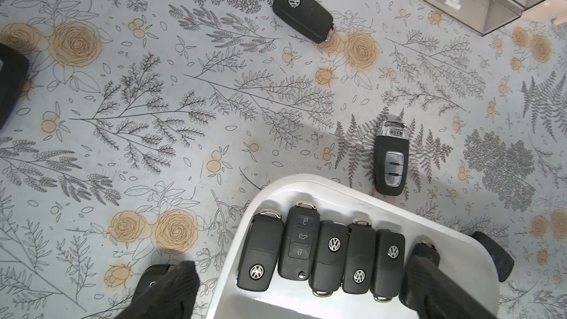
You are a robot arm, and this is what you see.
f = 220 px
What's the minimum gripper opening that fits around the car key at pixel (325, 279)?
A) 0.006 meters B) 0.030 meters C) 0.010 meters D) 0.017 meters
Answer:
B)
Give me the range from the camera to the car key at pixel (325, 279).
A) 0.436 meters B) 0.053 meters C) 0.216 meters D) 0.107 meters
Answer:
C)
